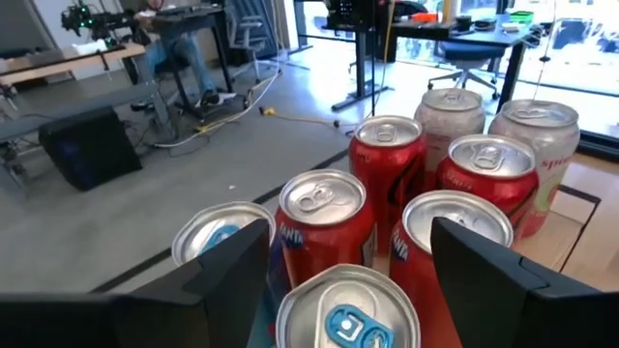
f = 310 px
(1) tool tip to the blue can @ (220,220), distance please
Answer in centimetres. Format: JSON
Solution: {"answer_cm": 9.4}
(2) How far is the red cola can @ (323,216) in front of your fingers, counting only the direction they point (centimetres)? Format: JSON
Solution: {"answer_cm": 6.8}
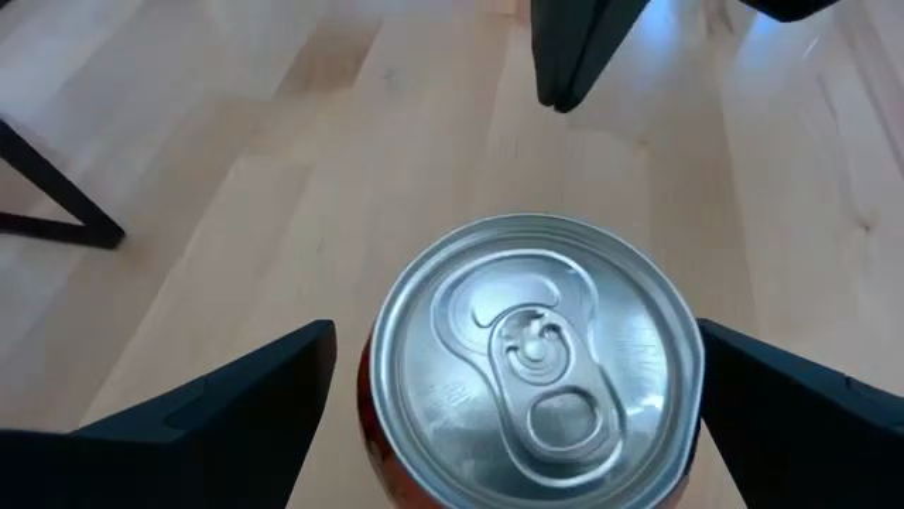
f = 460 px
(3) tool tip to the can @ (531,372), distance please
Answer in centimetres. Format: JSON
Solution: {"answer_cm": 2.6}
